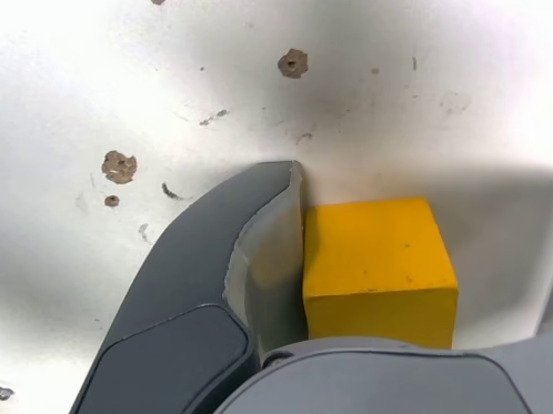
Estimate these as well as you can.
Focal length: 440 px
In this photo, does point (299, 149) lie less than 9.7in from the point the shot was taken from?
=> Yep
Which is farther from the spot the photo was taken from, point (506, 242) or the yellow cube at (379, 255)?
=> Point (506, 242)
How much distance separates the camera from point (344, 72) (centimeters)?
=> Approx. 11.8cm
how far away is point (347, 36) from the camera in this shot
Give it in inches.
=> Approx. 4.4in
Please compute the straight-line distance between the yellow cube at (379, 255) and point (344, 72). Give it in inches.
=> Approx. 2.0in
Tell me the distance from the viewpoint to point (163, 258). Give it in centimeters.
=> Approx. 8.9cm
